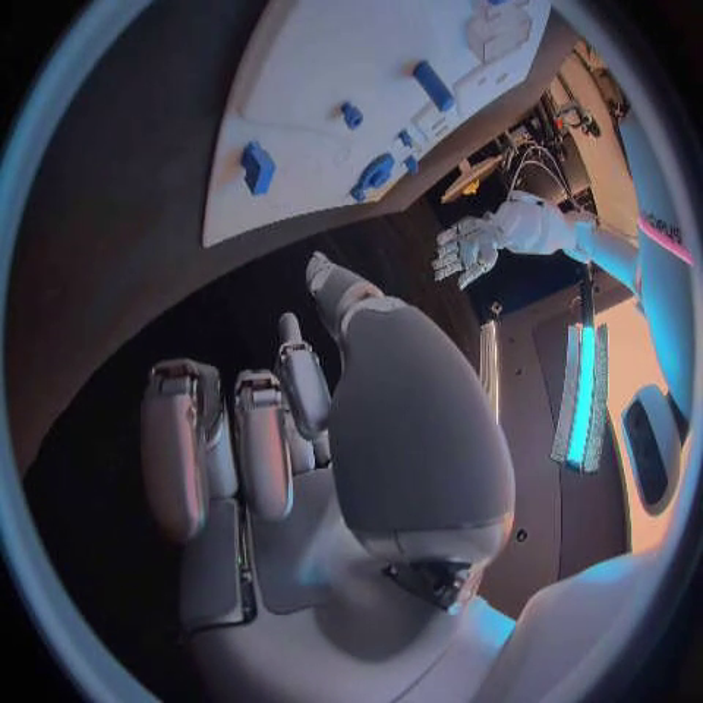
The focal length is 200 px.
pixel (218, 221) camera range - 0.14 meters
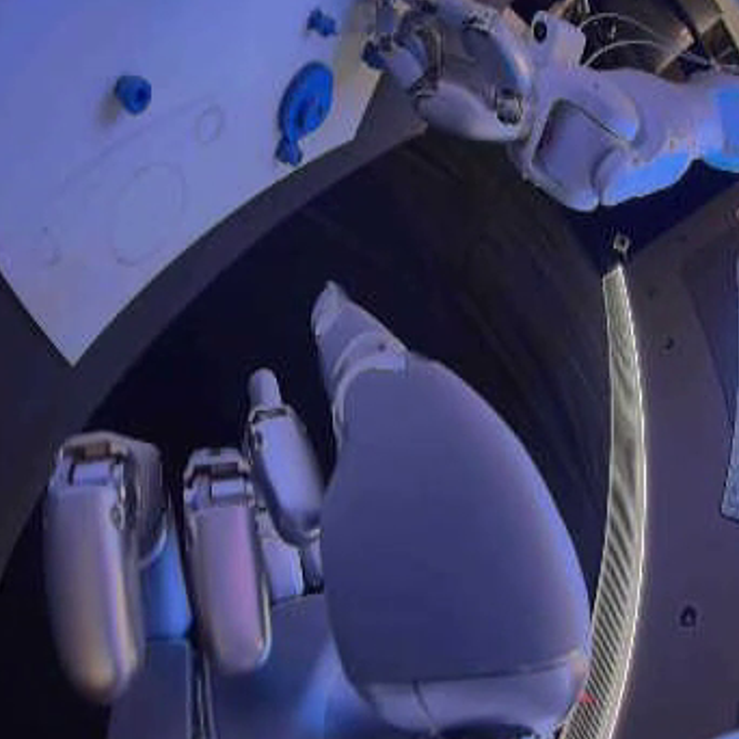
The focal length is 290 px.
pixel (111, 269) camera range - 0.15 meters
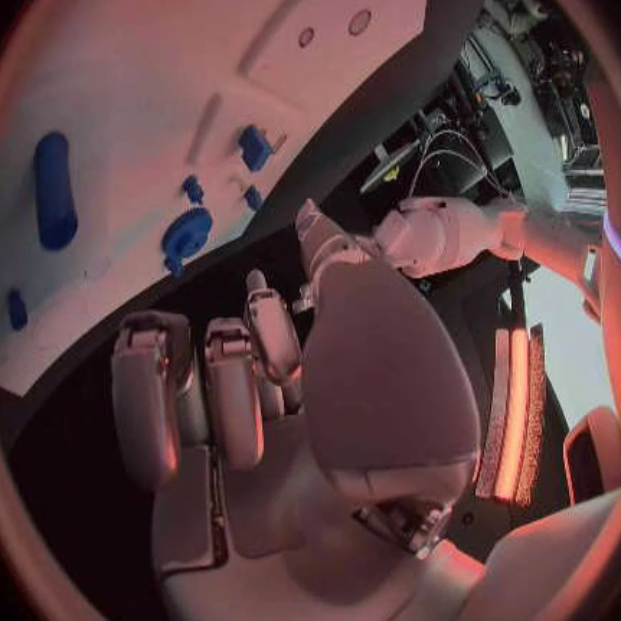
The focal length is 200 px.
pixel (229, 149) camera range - 0.13 meters
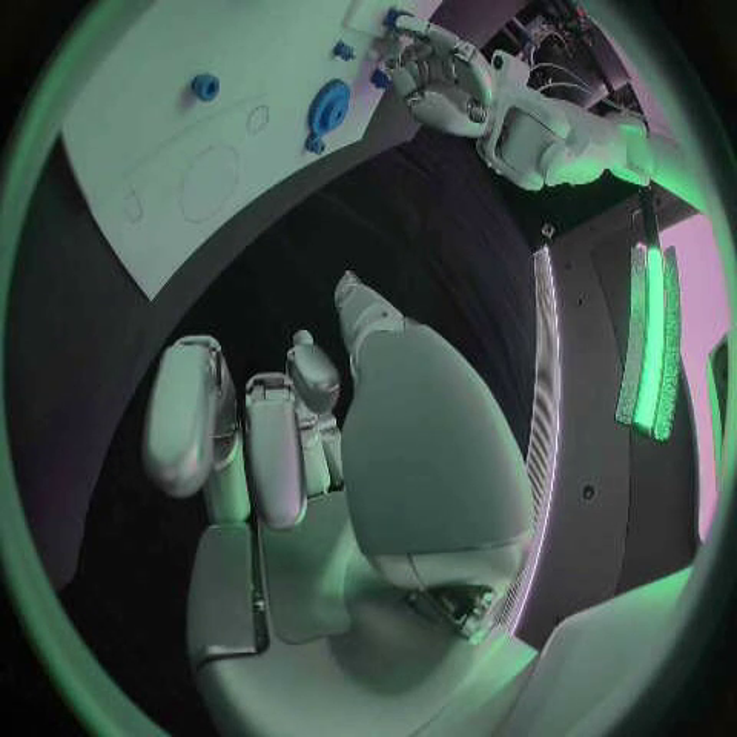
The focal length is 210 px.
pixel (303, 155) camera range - 0.22 meters
